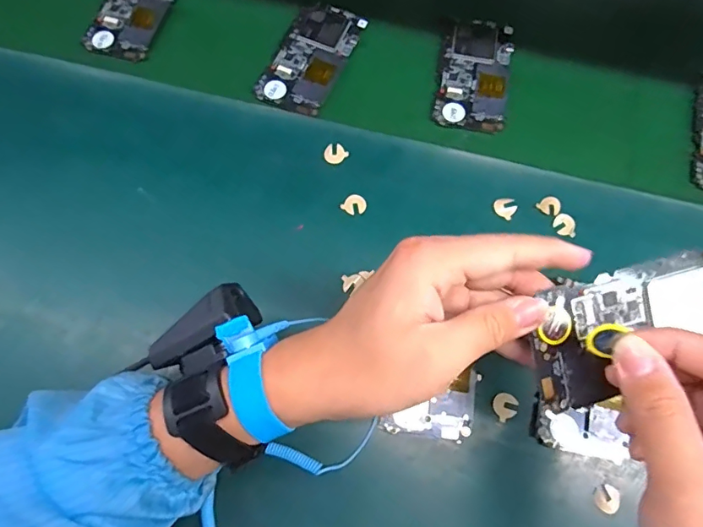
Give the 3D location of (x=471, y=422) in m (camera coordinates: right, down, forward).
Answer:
(0.086, 0.115, 0.352)

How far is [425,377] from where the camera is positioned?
23.2 cm

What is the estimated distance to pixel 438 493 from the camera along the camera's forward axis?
341 mm

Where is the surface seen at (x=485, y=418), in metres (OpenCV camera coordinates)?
(0.098, 0.113, 0.356)

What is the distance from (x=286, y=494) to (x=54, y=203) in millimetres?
304

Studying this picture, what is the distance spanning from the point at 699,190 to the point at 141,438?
470mm

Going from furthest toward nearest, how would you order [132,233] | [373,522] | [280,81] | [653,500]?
[280,81] > [132,233] > [373,522] > [653,500]

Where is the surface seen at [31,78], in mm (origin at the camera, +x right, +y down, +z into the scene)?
(-290, -167, 441)

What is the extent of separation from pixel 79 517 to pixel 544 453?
0.294m

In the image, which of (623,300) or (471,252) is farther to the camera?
(623,300)

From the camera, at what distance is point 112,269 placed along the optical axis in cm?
39.2

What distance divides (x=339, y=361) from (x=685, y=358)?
15.4 cm

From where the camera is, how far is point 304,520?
0.334m

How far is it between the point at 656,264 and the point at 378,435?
21.0 centimetres

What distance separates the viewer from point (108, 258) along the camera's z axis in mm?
394

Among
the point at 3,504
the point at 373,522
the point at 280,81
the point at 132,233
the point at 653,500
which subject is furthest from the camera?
the point at 280,81

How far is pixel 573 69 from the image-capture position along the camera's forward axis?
1.465 feet

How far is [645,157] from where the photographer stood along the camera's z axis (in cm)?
42.2

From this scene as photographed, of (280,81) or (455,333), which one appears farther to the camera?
(280,81)

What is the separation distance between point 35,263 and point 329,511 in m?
0.302

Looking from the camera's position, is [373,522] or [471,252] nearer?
[471,252]

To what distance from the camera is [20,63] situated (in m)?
0.442

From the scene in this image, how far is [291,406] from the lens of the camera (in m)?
0.250
